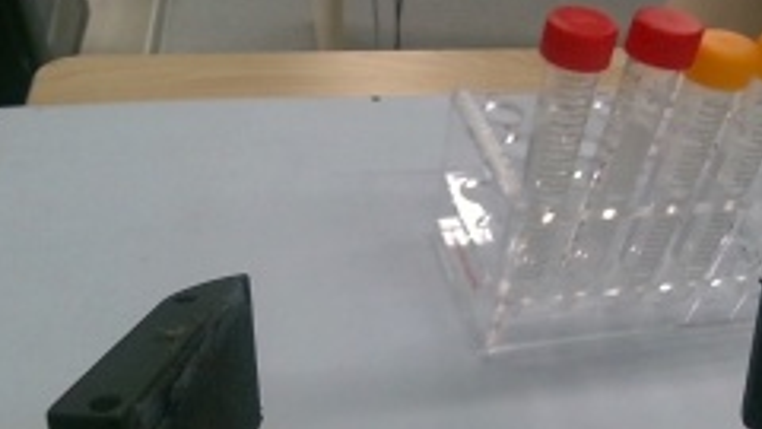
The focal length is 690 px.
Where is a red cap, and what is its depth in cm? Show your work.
Location: (579, 39)
Edge pixels: (544, 29), (611, 48)
Size in the image = sqrt((611 - 544)**2 + (48 - 29)**2) = 70 px
Physical size ~ 1.9 cm
Distance = focal length * physical size / size in the image = 690 * 1.9 / 70 = 18.7 cm
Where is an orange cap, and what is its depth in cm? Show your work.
Location: (719, 71)
Edge pixels: (700, 50), (755, 75)
Size in the image = sqrt((755 - 700)**2 + (75 - 50)**2) = 60 px
Physical size ~ 1.8 cm
Distance = focal length * physical size / size in the image = 690 * 1.8 / 60 = 20.7 cm
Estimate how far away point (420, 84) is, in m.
0.465
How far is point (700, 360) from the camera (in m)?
0.282
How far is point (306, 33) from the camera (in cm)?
203.3
